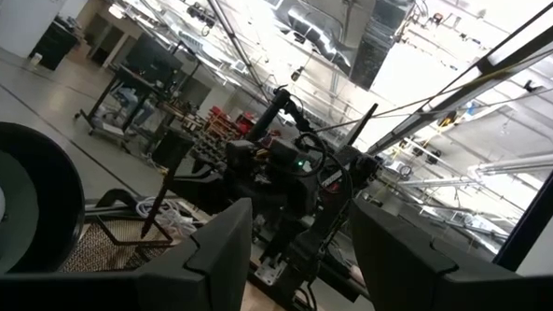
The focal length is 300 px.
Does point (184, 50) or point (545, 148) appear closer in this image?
point (545, 148)

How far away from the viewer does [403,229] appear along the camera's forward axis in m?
0.079

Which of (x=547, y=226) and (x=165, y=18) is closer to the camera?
(x=547, y=226)

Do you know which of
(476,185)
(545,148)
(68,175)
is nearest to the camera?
(68,175)

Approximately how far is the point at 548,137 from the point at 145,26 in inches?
216.07

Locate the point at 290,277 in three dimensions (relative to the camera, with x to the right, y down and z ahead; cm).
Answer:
(3.5, 31.0, 76.2)

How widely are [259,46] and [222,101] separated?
1036 mm

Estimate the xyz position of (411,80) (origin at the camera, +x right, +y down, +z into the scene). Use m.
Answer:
(1.644, -0.907, 3.677)

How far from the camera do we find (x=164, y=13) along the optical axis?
15.240 ft

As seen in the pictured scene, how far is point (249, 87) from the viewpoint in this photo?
478.9 centimetres

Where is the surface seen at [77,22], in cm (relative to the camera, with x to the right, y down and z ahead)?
(-304.2, -202.7, 457.8)

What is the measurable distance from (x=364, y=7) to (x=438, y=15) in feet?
2.379

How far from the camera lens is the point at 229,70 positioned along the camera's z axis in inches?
187.91

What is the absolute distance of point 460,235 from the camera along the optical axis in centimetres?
446.1

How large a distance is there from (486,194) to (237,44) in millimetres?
4256

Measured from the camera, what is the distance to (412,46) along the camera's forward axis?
3.209m

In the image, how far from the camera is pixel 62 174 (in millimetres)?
235

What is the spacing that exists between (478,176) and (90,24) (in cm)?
617.4

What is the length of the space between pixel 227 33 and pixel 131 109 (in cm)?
182.6

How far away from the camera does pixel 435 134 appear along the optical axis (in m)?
4.355

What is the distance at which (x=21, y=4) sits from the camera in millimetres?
3906

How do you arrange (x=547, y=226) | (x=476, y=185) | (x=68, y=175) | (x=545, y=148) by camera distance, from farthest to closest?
1. (x=476, y=185)
2. (x=545, y=148)
3. (x=547, y=226)
4. (x=68, y=175)

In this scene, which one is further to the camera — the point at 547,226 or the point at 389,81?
the point at 389,81
